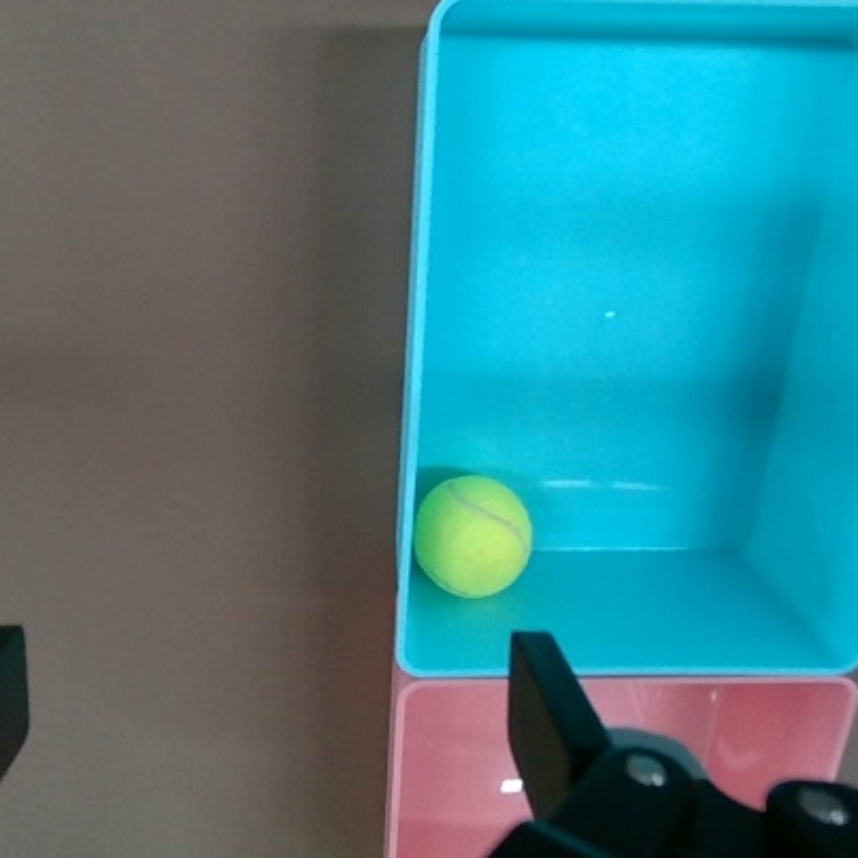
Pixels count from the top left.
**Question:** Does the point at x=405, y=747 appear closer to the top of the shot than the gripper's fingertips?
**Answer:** No.

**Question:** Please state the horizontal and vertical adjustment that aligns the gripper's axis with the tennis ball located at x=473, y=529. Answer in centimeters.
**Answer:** The sideways and vertical offset from the gripper's axis to the tennis ball located at x=473, y=529 is 9.1 centimetres to the right and 6.9 centimetres down.

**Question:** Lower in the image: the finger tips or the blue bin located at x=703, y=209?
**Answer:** The finger tips are lower in the image.

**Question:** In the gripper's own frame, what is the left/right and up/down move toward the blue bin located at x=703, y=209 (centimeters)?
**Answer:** 21.0 centimetres to the right and 10.2 centimetres up, then it's aligned.

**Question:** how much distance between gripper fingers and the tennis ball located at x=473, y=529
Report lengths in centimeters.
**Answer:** The gap is 29.7 centimetres.

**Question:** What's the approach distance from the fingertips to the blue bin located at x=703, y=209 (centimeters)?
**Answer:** 27.8 centimetres or so.

